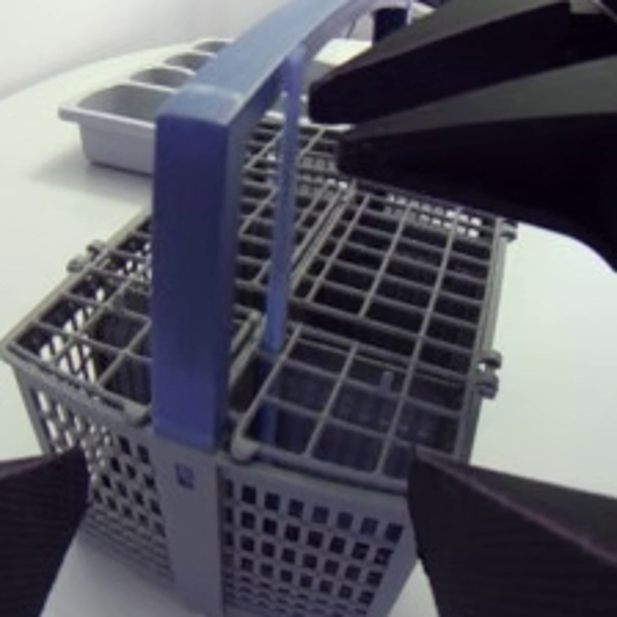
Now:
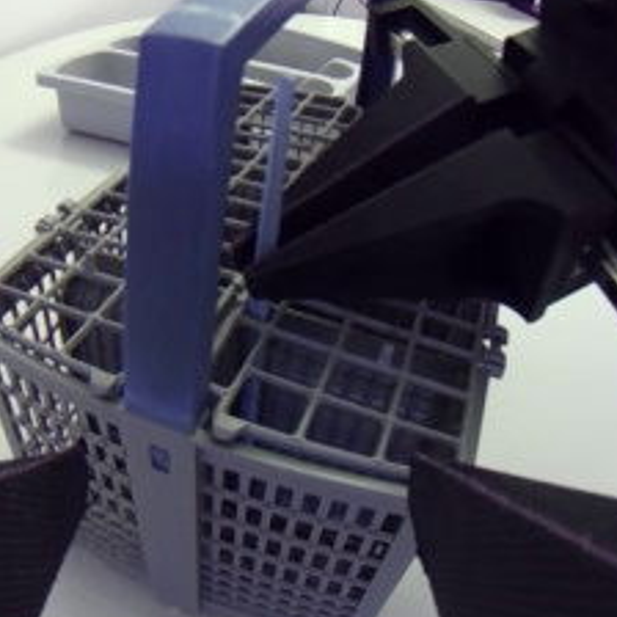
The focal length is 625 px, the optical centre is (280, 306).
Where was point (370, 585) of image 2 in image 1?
[378, 589]
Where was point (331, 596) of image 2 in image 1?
[344, 600]
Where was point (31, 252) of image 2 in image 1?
[64, 291]
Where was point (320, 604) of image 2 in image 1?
[334, 608]
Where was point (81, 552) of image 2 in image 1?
[112, 564]
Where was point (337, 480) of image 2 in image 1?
[343, 494]
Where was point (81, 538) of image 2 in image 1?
[112, 551]
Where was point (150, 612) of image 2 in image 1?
out of view
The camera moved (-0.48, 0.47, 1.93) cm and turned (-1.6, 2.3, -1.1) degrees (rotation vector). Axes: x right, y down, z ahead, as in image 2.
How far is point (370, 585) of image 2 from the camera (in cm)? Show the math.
Same point in image 1: (378, 589)
Lens distortion: too large to triangulate
Estimated depth ≈ 17.4 cm
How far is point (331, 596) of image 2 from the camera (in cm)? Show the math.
Same point in image 1: (344, 600)
Lens distortion: too large to triangulate
Estimated depth ≈ 18.5 cm
